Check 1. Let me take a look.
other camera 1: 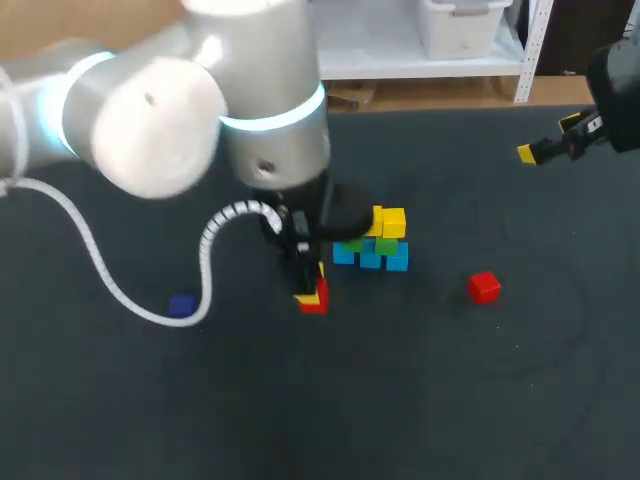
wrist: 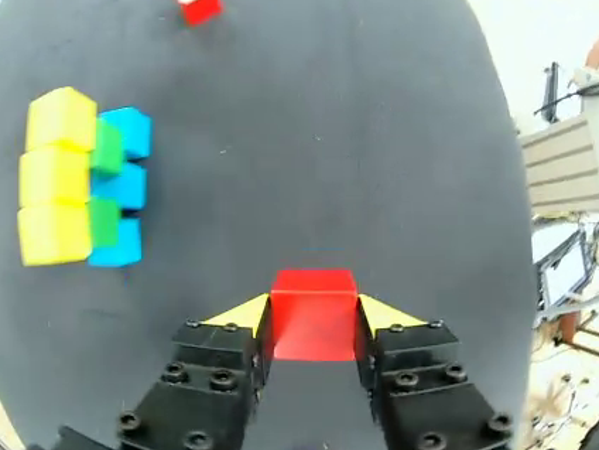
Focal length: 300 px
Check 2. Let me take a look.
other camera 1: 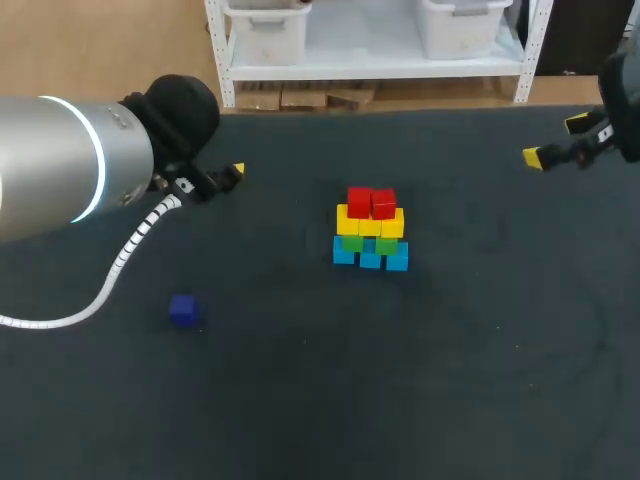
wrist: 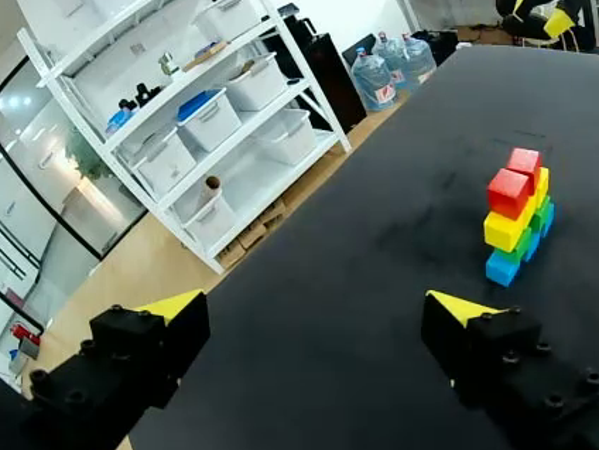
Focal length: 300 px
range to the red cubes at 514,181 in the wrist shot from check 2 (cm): 20.2
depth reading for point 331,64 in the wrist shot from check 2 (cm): 173.3
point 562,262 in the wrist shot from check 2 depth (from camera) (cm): 22.9
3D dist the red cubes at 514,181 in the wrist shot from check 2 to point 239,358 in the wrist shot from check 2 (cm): 38.0
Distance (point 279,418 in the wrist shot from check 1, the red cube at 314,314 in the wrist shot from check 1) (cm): 15.4
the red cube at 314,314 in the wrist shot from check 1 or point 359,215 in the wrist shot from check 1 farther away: point 359,215 in the wrist shot from check 1
